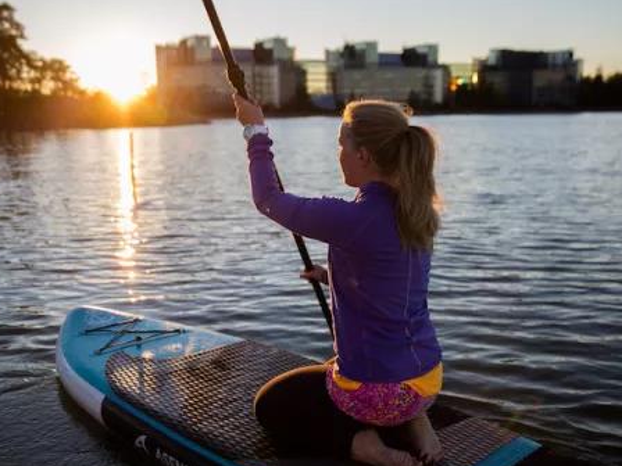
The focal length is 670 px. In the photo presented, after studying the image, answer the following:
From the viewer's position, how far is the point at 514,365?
713cm

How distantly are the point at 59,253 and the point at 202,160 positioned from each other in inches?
1122

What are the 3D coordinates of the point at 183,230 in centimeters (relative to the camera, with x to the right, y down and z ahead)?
(-308, -5, 1614)

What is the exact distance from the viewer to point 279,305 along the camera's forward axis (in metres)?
9.60

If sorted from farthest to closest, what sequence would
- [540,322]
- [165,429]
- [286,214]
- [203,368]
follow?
[540,322] > [203,368] > [165,429] > [286,214]

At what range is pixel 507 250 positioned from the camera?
1305 centimetres

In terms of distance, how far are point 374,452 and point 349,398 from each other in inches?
17.0

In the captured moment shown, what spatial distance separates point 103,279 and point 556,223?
1037cm

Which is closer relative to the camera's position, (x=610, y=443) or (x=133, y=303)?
(x=610, y=443)

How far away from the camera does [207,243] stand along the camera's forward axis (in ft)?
47.6

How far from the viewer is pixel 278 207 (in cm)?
345

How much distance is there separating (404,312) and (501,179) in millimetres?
24846

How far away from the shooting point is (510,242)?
13812 mm

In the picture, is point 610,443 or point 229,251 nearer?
point 610,443

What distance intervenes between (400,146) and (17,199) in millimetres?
21493

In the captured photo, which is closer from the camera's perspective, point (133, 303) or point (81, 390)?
point (81, 390)

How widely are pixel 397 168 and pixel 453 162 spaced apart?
34.8m

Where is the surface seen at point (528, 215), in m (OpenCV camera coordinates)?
(5.60, -0.45, 17.15)

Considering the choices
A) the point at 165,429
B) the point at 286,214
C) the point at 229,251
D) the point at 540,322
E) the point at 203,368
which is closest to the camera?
the point at 286,214

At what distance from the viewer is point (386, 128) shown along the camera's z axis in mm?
3288

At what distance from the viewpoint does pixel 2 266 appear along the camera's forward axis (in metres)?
12.3

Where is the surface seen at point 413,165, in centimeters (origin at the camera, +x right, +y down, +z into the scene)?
(50, -33, 325)

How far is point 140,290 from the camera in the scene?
35.0 feet
